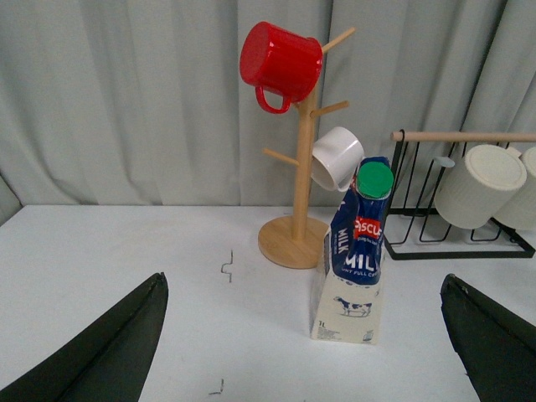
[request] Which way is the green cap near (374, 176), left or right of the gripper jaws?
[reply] right
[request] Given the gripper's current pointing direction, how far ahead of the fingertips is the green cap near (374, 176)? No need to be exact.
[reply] approximately 7 inches
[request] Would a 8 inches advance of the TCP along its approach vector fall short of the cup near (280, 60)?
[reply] yes
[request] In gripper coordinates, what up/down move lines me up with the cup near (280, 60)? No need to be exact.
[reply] up 1 inch
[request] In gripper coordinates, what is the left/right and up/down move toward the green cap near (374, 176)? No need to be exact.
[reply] right 3 inches, down 2 inches
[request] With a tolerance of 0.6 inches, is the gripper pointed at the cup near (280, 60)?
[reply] no
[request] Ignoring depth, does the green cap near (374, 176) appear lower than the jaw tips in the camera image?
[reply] no
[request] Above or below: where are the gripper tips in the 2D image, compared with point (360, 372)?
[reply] above
